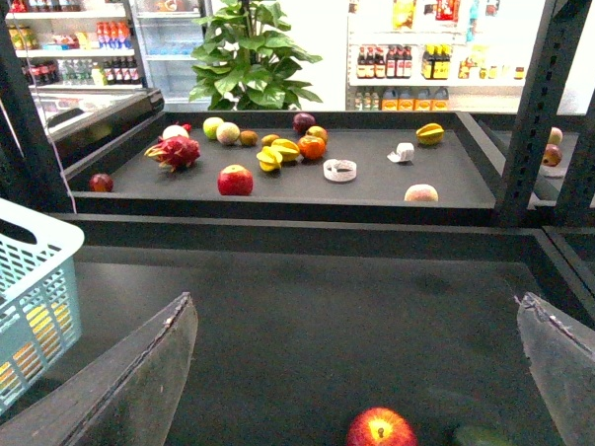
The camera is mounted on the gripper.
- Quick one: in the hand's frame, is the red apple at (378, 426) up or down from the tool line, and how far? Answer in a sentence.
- Move 36.4 cm down.
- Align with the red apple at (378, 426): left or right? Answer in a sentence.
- The answer is right.
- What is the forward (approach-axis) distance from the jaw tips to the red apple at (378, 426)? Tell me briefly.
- Roughly 18.8 cm.
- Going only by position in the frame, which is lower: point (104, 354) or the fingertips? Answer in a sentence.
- In the frame, point (104, 354) appears lower than the fingertips.
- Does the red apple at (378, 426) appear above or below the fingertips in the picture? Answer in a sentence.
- The red apple at (378, 426) appears below the fingertips in the picture.
